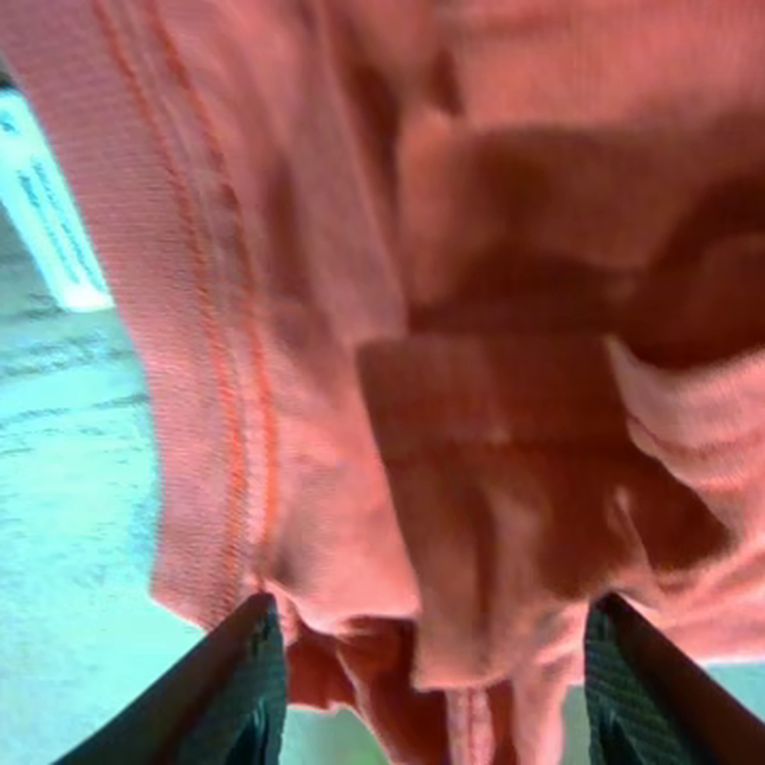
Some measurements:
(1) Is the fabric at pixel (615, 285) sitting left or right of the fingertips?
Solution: right
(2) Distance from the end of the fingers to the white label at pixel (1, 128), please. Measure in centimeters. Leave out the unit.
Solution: 9.1
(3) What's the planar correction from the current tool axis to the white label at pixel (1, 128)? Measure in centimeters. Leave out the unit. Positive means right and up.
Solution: [-5.9, 6.2]
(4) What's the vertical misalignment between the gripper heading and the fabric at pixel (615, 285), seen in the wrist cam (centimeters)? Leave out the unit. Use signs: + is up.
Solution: 3.8
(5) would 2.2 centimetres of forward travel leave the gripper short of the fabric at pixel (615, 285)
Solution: Yes
